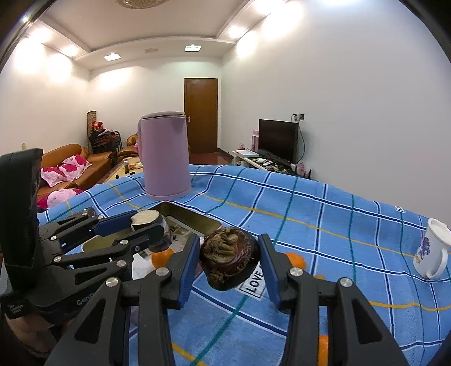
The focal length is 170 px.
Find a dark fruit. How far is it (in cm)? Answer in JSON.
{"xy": [229, 257], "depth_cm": 10.2}
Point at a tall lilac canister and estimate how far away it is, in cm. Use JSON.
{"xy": [162, 132], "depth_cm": 37.9}
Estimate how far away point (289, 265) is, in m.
0.080
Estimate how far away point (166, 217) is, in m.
0.352
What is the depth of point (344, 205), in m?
0.336
